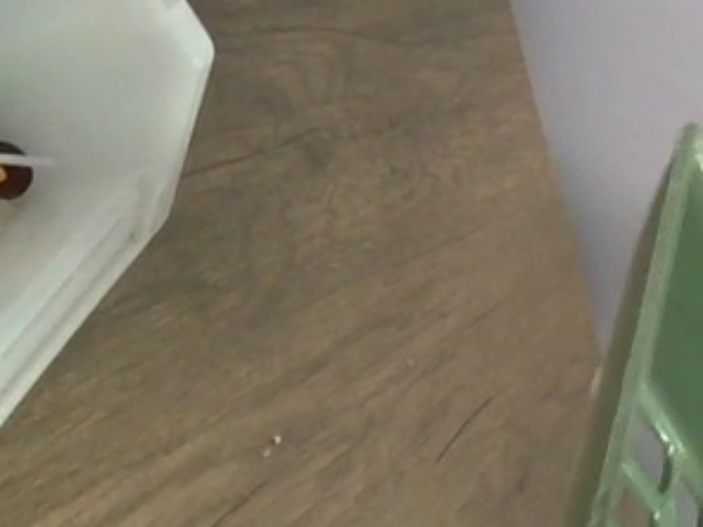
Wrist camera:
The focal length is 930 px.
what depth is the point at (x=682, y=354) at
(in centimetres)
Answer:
12.0 centimetres
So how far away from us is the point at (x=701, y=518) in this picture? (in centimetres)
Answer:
13.6 centimetres
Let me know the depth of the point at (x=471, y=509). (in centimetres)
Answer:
45.5 centimetres
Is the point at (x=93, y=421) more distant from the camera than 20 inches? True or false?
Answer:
false
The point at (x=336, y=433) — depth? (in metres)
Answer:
0.376 metres
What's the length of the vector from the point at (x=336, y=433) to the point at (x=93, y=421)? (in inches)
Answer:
4.6 inches
